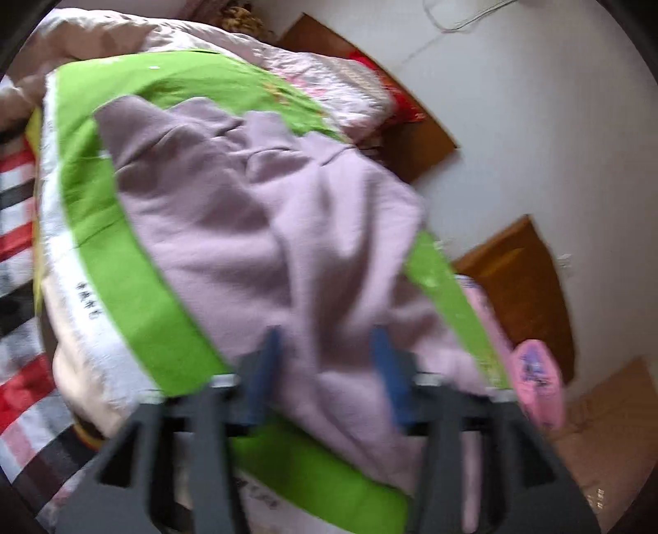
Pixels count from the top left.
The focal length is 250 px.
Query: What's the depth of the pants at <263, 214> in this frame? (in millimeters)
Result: Its depth is about 148mm.
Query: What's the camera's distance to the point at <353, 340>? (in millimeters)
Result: The depth is 142mm.
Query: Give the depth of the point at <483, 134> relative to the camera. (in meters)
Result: The point at <483, 134> sits about 1.279m away.
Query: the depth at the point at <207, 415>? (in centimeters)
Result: I'd say 6.0cm.
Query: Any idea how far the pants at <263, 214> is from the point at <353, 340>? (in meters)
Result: Straight line: 0.092m.
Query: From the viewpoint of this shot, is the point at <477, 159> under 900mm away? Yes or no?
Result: No
